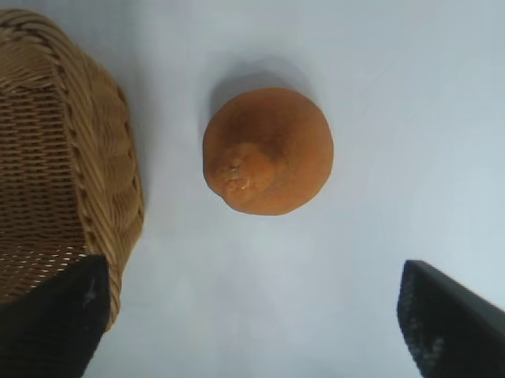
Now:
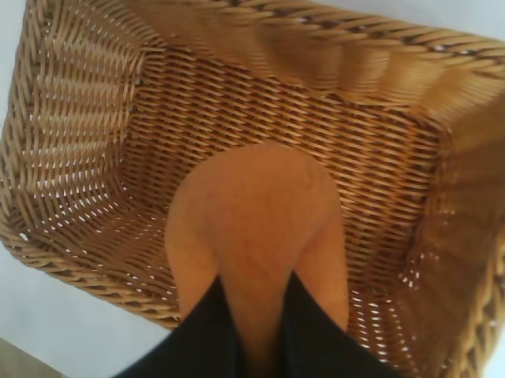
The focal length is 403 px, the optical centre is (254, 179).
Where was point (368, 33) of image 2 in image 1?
out of view
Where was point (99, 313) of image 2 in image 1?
out of view
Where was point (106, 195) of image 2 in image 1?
out of view
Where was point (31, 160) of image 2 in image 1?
out of view
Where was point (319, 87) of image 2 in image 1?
out of view
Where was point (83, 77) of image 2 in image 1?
out of view
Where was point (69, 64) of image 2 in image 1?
out of view
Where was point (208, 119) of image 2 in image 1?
out of view
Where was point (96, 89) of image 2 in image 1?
out of view
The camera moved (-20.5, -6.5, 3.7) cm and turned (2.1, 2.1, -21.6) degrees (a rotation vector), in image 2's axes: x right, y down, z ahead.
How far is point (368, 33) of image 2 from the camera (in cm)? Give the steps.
Same point in image 1: out of view, so can't triangulate
Depth ~ 19.2 cm
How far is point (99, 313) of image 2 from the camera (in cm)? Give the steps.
Same point in image 1: out of view, so can't triangulate
Depth ~ 34.3 cm
